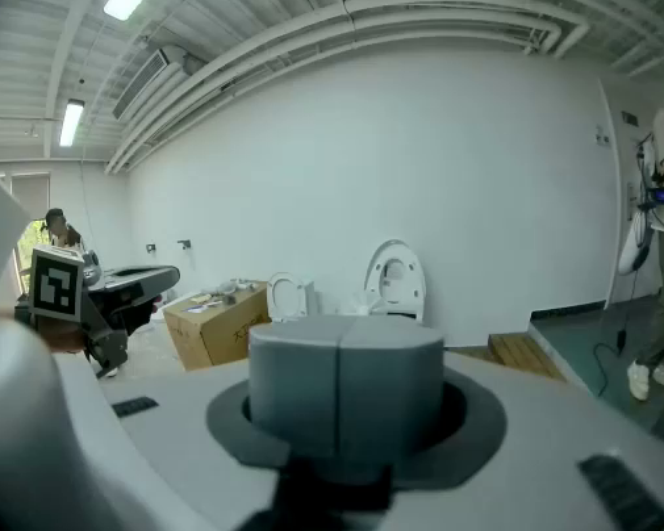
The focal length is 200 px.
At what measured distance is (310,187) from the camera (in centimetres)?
155.9

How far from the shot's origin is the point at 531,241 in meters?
1.03

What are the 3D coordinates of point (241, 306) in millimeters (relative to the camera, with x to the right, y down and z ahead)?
(-722, 333, 1532)

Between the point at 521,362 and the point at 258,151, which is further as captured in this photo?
the point at 258,151

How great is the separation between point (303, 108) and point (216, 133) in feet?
3.74

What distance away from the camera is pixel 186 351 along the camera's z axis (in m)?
1.42

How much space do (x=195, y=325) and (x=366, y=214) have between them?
1445 millimetres

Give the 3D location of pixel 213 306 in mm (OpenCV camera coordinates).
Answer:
(-939, 335, 1480)

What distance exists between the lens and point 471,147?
3.413 ft

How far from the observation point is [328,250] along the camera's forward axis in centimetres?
164.0

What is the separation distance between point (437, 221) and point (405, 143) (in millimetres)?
614

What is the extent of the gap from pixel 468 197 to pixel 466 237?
287mm

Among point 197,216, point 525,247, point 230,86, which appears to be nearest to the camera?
point 525,247

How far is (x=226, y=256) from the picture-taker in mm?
2130

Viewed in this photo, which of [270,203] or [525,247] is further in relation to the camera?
[270,203]

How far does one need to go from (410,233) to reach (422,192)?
1.018ft

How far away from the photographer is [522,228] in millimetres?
1040

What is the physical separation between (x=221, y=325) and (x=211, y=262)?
121.4 centimetres

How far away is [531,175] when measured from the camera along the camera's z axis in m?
0.91

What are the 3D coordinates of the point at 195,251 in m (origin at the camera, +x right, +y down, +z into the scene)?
(-1.785, -0.152, 2.367)

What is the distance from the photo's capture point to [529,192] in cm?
95.6

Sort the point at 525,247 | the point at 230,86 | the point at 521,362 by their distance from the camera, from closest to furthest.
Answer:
the point at 521,362
the point at 525,247
the point at 230,86

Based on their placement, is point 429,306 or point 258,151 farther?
point 258,151
